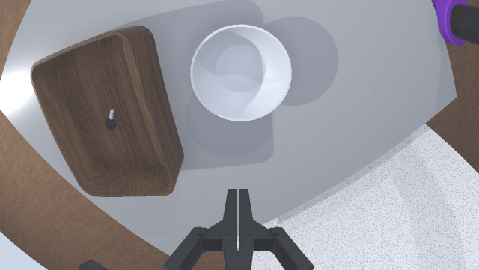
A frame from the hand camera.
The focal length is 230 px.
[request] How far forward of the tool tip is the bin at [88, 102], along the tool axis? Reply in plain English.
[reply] Looks like 20.6 centimeters.
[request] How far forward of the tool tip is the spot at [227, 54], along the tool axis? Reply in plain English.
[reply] Looks like 20.3 centimeters.
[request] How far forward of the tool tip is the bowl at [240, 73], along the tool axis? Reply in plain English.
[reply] Looks like 20.3 centimeters.
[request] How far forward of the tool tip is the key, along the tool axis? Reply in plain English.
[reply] Looks like 20.3 centimeters.
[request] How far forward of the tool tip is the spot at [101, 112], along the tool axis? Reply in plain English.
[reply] Looks like 20.6 centimeters.
